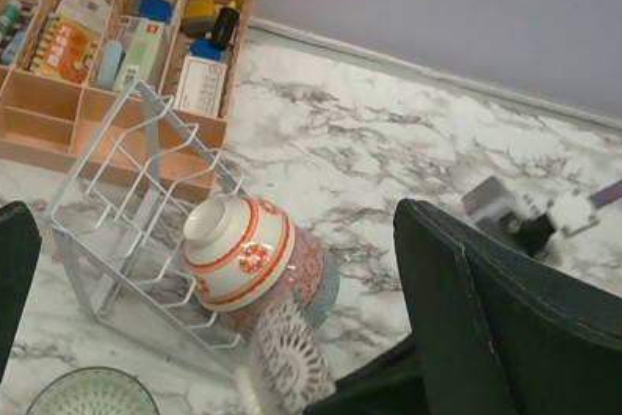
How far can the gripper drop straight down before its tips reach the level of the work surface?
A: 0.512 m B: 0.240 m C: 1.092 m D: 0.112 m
A
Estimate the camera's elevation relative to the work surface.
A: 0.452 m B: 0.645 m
B
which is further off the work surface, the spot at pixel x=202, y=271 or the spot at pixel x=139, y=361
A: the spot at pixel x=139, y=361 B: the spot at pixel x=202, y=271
B
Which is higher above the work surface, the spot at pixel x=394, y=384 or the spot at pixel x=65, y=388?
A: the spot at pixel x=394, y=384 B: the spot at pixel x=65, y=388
A
